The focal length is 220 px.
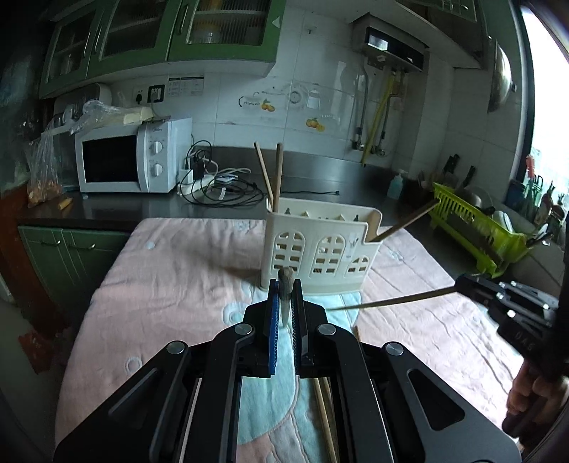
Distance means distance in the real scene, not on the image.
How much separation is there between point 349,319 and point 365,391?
1.000 ft

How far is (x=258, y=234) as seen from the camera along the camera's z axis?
1.665 ft

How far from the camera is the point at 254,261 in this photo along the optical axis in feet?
1.377

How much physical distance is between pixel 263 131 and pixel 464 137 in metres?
1.071

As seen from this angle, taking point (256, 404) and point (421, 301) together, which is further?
point (421, 301)

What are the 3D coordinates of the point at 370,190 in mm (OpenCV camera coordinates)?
(446, -214, 1098)

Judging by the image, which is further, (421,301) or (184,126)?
(184,126)

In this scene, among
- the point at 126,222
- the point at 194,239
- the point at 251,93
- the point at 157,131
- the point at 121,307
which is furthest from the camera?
the point at 251,93

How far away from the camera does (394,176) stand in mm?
1055

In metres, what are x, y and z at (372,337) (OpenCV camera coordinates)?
(0.132, 0.166, 0.291)

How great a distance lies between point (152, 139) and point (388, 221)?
0.862m

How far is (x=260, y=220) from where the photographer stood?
566mm

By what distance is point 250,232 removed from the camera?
51.0cm

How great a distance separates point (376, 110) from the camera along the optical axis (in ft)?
3.179

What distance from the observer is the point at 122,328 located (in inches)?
8.80

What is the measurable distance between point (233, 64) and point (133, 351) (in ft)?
2.809

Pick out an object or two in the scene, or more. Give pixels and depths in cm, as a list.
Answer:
- pink cloth (171, 285): 32.1 cm
- white microwave (132, 160): 57.2 cm
- cream utensil holder (320, 249): 32.4 cm
- chopstick (286, 285): 12.6 cm
- lime-green dish rack (473, 228): 56.0 cm

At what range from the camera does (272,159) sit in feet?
3.331
